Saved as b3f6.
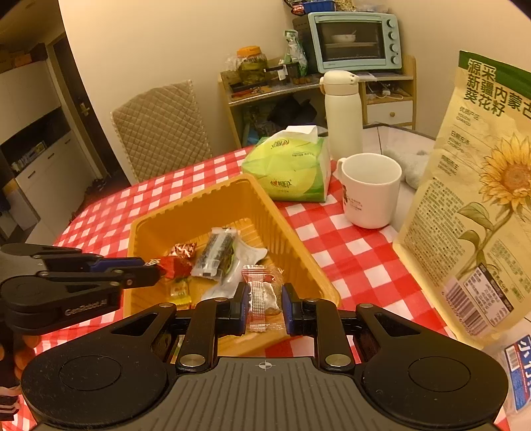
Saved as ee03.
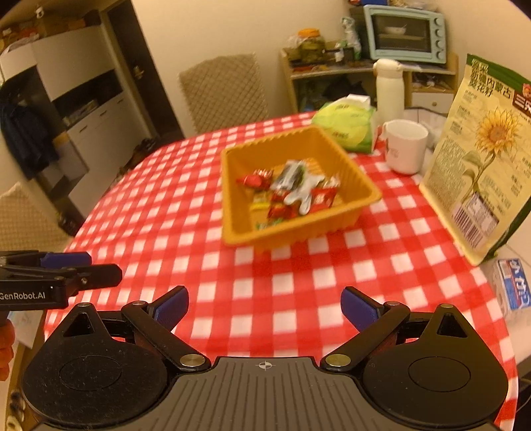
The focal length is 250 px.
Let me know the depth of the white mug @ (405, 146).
Looks like 14.5 in.
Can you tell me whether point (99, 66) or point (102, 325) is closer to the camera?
Point (102, 325).
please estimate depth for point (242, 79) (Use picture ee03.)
Depth: 44.0 in.
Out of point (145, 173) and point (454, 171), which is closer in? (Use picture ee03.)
Should be point (454, 171).
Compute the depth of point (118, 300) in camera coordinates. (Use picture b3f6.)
Approximately 5.7 in.
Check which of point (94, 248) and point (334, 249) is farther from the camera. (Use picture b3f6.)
Point (94, 248) sits farther back.
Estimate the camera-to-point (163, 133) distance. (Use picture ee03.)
The camera is 123.2 in from point (163, 133).
